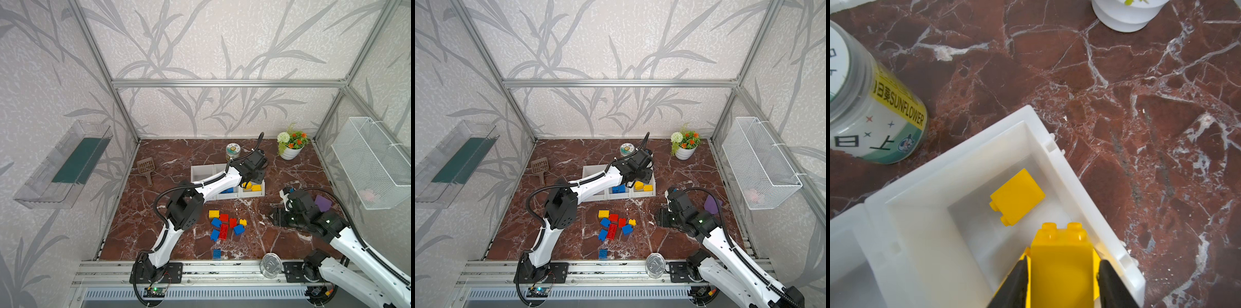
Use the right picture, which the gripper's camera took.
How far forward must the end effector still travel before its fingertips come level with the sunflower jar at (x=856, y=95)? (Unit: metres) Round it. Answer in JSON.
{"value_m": 0.08}
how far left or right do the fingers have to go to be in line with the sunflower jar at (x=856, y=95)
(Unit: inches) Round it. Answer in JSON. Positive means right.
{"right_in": -6}
